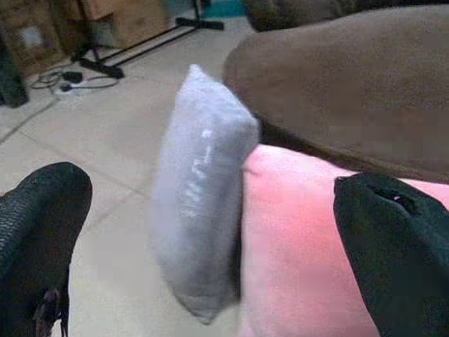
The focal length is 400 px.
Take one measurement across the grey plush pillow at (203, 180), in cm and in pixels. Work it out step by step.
Physical span ≈ 42.0 cm
Endpoints: (184, 305), (218, 82)
Span in the image = √((218 − 184)² + (305 − 82)²) = 226 px
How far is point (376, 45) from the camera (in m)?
0.59
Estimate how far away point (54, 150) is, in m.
1.36
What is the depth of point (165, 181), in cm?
69.9
